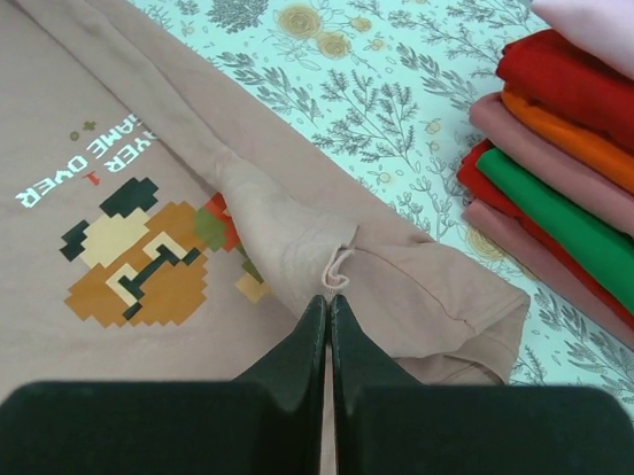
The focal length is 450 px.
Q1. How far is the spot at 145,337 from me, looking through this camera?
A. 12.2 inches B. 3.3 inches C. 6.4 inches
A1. A

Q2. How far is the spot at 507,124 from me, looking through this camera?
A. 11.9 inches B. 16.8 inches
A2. A

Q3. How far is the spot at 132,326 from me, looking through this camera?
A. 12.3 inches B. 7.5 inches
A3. A

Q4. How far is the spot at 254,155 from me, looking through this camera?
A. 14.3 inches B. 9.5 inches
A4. A

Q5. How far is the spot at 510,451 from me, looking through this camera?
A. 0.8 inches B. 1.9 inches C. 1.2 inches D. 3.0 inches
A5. C

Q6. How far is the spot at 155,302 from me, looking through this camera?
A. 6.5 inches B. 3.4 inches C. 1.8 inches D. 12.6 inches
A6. D

